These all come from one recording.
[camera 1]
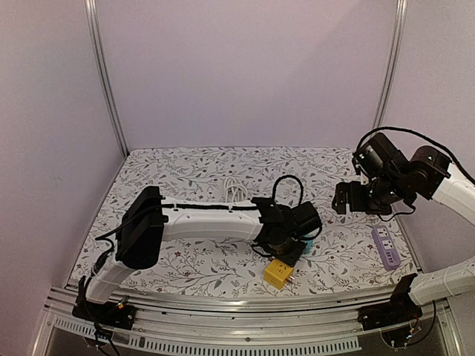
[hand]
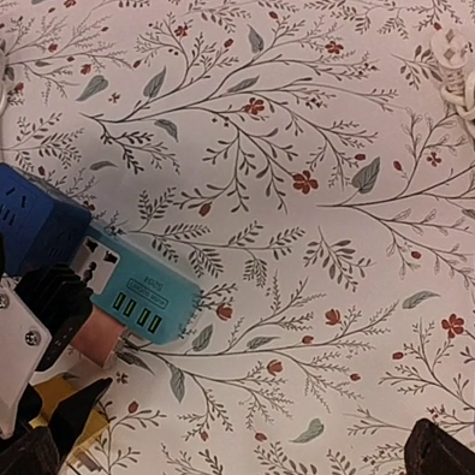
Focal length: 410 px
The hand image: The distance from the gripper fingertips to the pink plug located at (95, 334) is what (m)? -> 0.221
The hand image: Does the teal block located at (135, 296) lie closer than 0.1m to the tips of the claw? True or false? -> false
